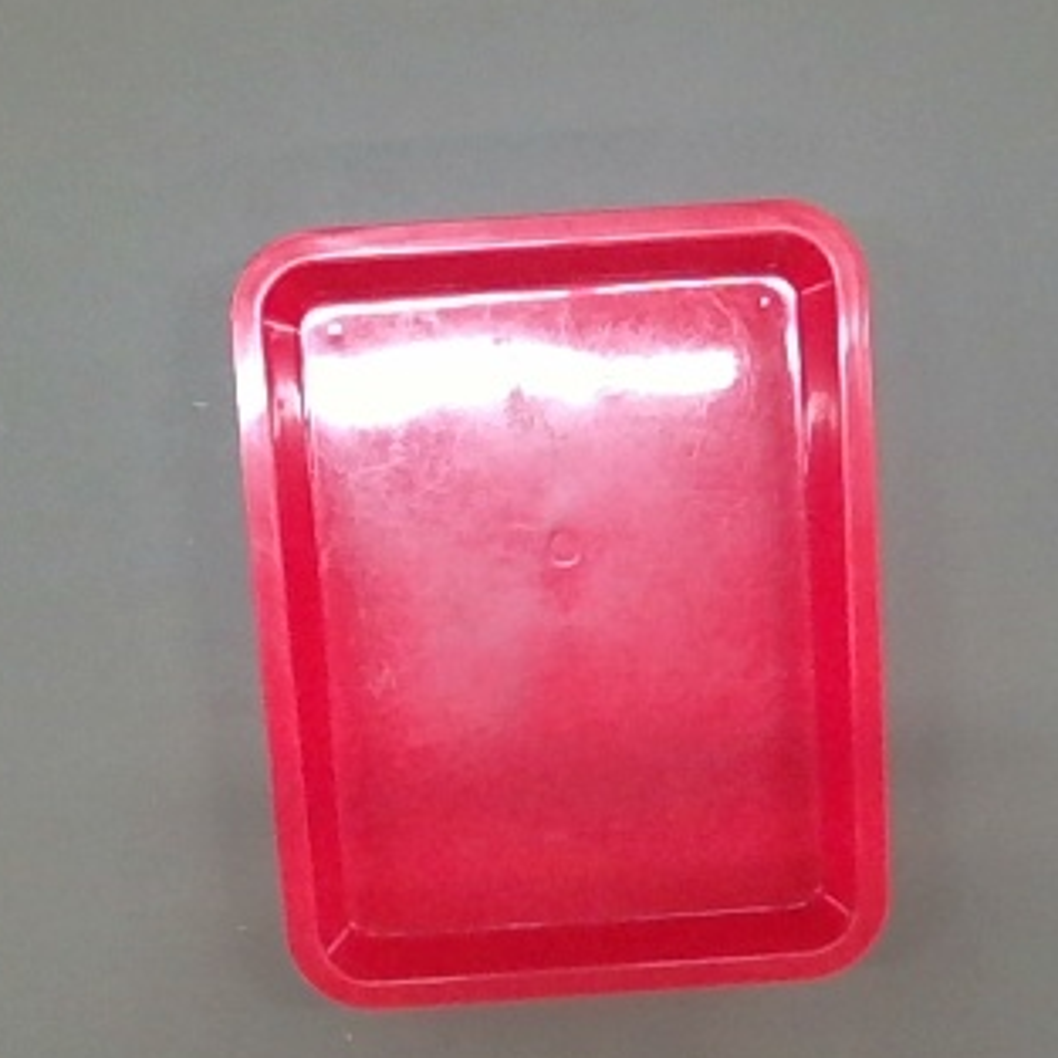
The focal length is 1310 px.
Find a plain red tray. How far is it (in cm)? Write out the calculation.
Position in the image: (562, 451)
Opposite edges: (544, 216), (595, 992)
Apparent span = sqrt((595 - 544)^2 + (992 - 216)^2) = 778 px
Physical span ≈ 33.0 cm
Depth = focal length * physical span / apparent span = 1310 * 33.0 / 778 = 55.6 cm
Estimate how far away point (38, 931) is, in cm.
60.2
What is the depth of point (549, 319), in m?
0.569
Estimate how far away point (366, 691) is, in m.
0.589
